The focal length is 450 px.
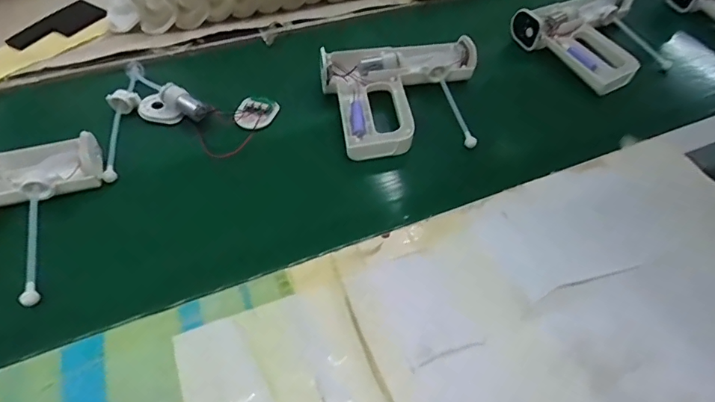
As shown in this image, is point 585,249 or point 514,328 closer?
point 514,328

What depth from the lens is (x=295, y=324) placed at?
14.93 inches

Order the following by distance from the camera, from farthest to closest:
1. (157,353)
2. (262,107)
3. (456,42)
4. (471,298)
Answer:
(456,42) → (262,107) → (471,298) → (157,353)

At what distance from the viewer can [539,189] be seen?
1.603 feet

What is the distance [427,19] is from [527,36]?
183mm

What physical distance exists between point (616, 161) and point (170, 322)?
50.0 cm

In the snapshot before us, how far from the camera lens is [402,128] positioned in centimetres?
53.5

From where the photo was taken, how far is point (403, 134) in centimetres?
52.8

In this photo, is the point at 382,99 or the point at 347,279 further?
the point at 382,99

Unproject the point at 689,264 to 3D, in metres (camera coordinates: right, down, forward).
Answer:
(0.316, 0.060, 0.438)

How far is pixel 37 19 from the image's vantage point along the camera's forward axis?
697 millimetres

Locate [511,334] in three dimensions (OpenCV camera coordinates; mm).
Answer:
(132, 114, 393)

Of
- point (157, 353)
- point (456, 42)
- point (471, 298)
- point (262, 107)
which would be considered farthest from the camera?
point (456, 42)

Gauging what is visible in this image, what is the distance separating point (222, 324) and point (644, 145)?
0.509 meters

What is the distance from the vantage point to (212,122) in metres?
0.563

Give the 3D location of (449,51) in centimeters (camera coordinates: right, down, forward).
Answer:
(13.2, -21.4, 64.3)

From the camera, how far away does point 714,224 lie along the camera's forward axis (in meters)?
0.473

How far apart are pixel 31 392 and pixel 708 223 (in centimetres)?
62.9

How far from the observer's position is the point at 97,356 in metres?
0.361

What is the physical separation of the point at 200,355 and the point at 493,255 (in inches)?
10.94

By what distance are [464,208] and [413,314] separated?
0.430 feet

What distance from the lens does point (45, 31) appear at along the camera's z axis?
0.681 m

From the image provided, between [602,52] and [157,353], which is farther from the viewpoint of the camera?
[602,52]
